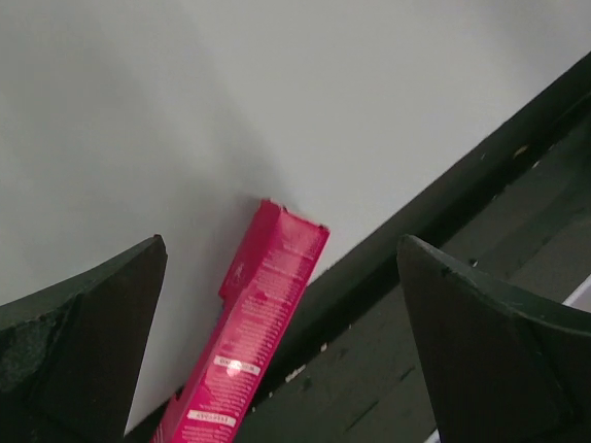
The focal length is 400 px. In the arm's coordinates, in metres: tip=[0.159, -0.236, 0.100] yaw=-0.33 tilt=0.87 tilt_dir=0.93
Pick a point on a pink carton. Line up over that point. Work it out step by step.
Pink carton: at (271, 270)
Spot straight below the gripper: (227, 220)
Error right in the image ≈ 0.015 m
Error up in the image ≈ -0.023 m
Image right, in the arm's axes = (cos(yaw), sin(yaw)) = (cos(-0.33), sin(-0.33)) = (0.946, -0.324)
Image up, in the arm's axes = (-sin(yaw), cos(yaw)) = (0.324, 0.946)
Move = error right * image right + error up * image up = 0.015 * (0.946, -0.324) + (-0.023) * (0.324, 0.946) = (0.007, -0.027) m
New position = tip + move = (0.159, -0.236) + (0.007, -0.027) = (0.166, -0.263) m
Distance to move = sqrt(0.007^2 + (-0.027)^2) = 0.028 m
Already lined up (within 0.02 m)? 0.028 >= 0.02, so no
